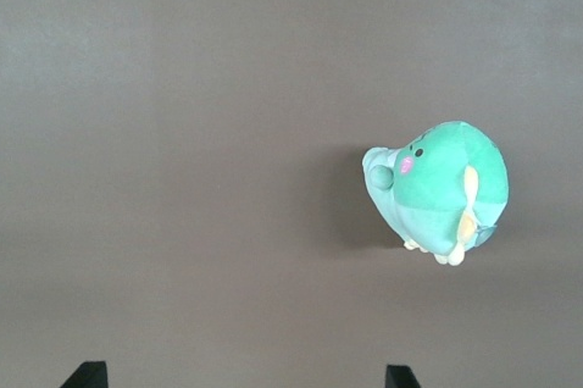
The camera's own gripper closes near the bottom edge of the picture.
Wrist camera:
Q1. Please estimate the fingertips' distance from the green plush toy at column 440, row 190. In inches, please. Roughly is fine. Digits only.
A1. 12

